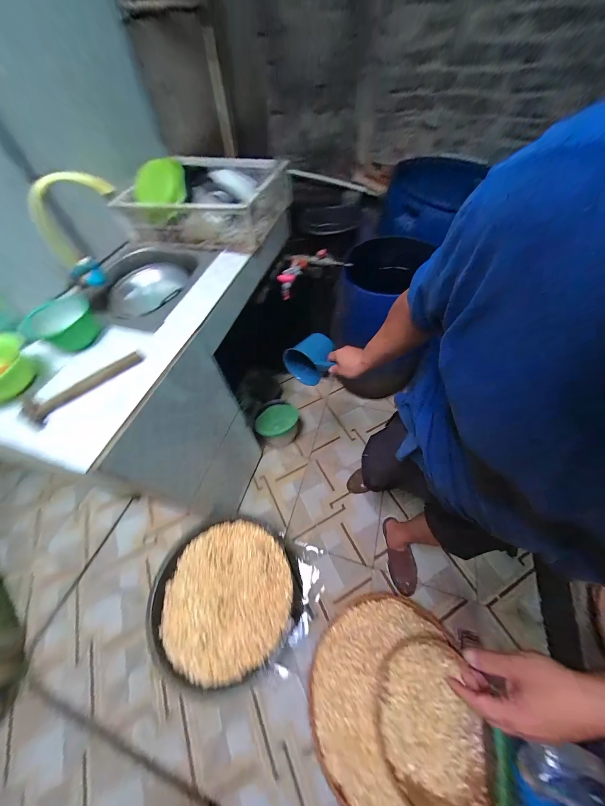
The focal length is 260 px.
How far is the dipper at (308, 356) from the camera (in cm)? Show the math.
Opposite edges: (312, 334), (312, 386)
True size across the view ~ 16.2 cm
Apparent size = 386 - 334 = 52 px
Distance = focal length * true size / apparent size = 260 * 16.2 / 52 = 81.0 cm
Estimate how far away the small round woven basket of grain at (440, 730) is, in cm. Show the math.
Opposite edges: (423, 634), (438, 805)
True size across the view ~ 51.0 cm
Apparent size = sqrt((438 - 423)**2 + (805 - 634)**2) = 172 px
Distance = focal length * true size / apparent size = 260 * 51.0 / 172 = 77.1 cm
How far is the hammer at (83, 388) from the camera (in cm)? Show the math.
Opposite edges: (21, 411), (143, 360)
True size across the view ~ 29.5 cm
Apparent size = sqrt((143 - 21)**2 + (411 - 360)**2) = 132 px
Distance = focal length * true size / apparent size = 260 * 29.5 / 132 = 58.1 cm
